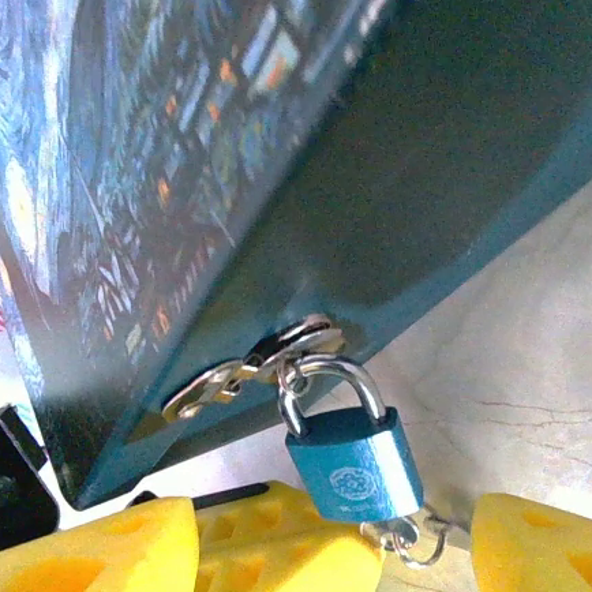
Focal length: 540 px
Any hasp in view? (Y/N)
Y

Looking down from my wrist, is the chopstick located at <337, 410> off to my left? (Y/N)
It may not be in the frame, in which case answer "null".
null

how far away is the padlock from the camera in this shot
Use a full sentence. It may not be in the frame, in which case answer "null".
From the viewpoint of this photo, the padlock is 106 millimeters away.

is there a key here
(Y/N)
Y

